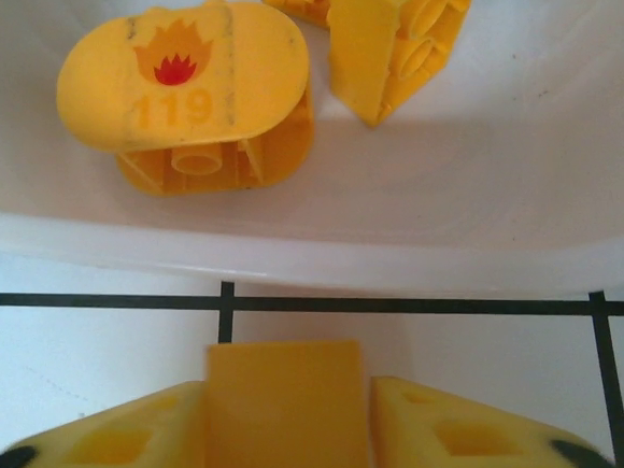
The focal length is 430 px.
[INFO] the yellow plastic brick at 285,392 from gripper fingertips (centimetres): 0.9
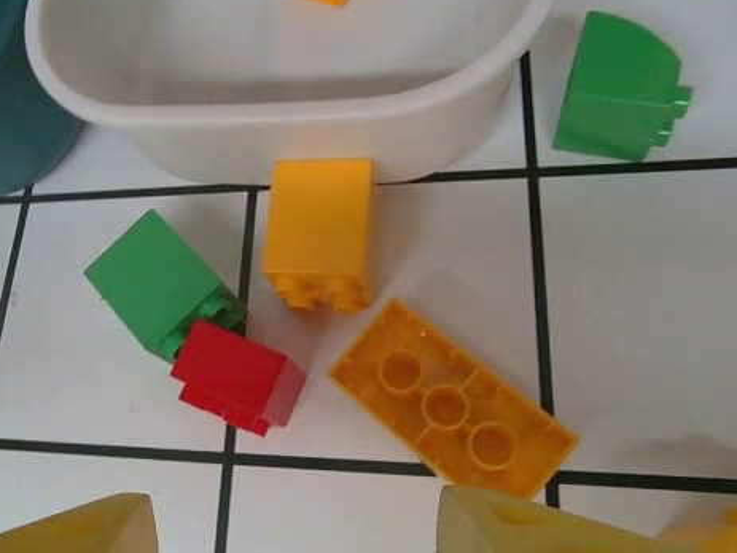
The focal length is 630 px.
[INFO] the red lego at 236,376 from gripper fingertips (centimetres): 9.2
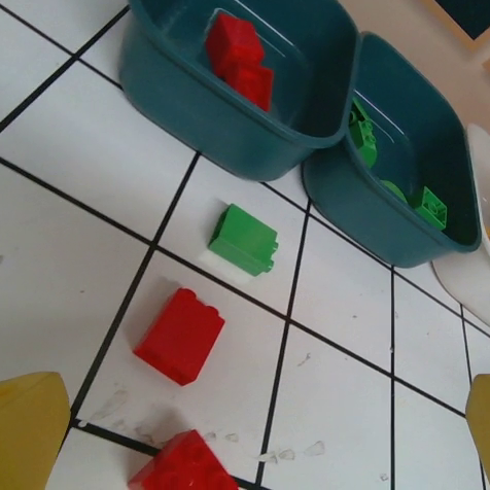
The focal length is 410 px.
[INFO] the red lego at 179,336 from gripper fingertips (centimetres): 11.8
